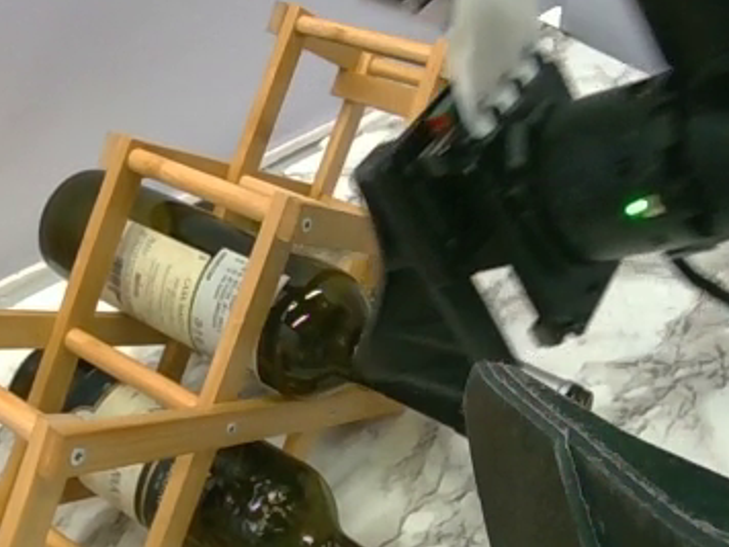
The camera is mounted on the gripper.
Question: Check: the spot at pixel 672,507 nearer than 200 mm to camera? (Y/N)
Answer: Y

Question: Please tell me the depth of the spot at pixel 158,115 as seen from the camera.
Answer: Around 750 mm

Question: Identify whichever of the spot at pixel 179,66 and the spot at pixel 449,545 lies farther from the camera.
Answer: The spot at pixel 179,66

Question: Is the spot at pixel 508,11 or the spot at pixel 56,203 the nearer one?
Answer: The spot at pixel 508,11

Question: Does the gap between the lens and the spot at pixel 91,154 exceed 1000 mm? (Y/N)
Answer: N

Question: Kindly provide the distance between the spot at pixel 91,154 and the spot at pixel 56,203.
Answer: Around 229 mm

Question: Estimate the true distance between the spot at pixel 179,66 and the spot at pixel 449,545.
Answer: Around 440 mm

